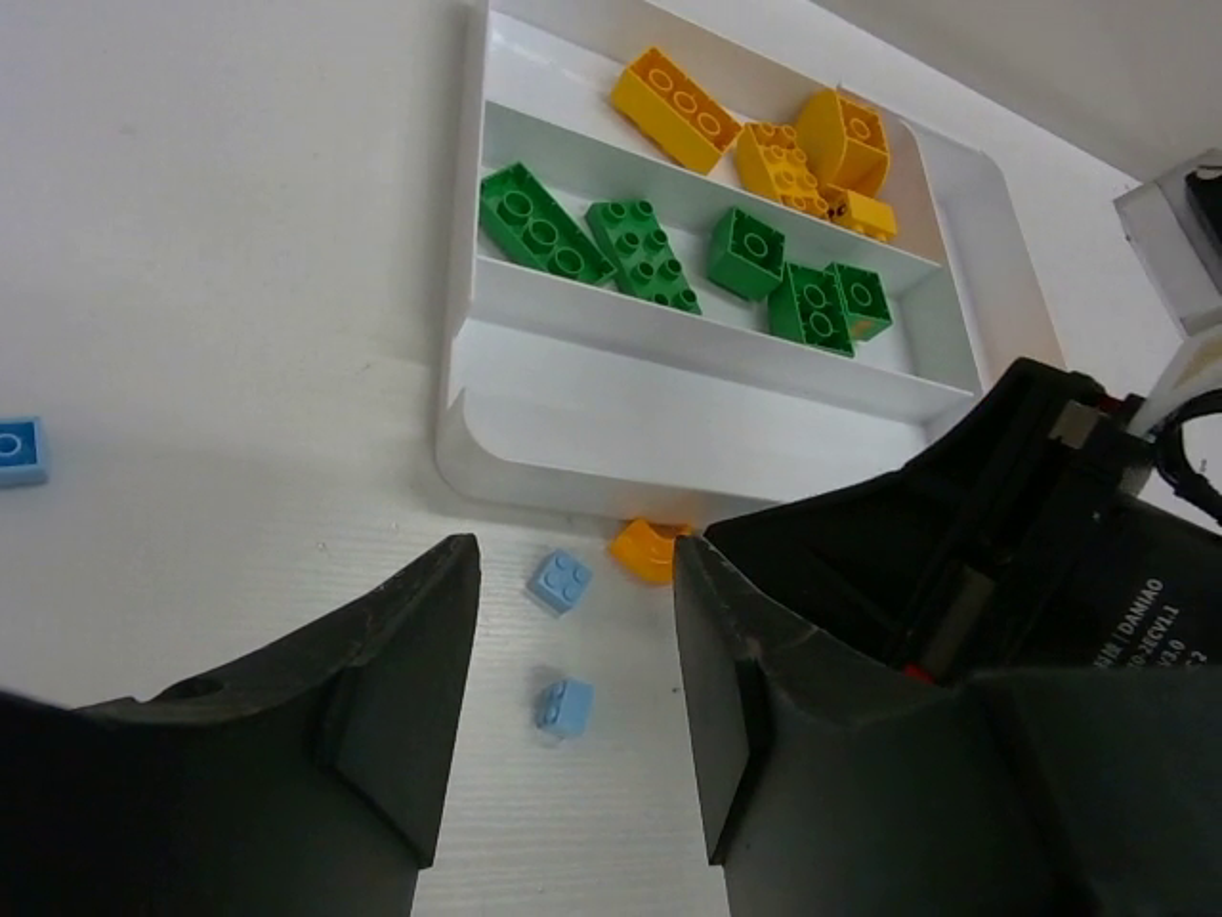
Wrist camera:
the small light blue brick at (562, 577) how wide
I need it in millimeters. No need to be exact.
18 millimeters
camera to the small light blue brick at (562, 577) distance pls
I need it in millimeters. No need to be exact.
261 millimeters
